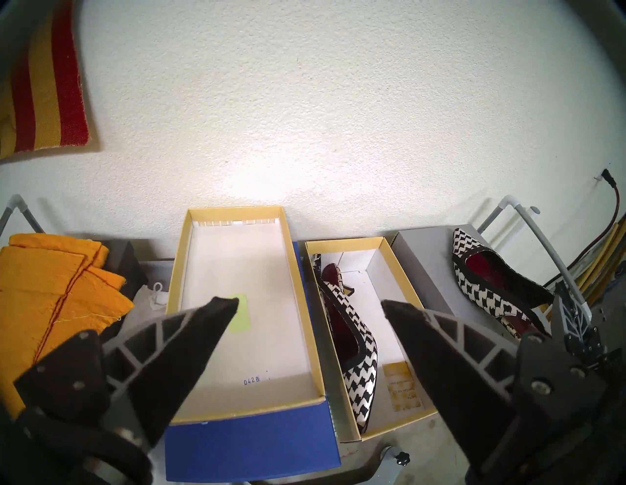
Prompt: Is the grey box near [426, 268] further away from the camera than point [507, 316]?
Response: Yes.

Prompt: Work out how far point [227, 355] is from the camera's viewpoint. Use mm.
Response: It's 250 mm away.

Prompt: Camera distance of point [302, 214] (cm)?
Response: Point [302, 214] sits about 42.4 cm away.

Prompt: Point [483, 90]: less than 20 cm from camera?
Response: No.

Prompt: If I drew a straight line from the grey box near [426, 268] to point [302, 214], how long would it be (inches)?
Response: roughly 8.8 in

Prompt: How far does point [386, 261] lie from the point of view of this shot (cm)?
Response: Roughly 40.2 cm.

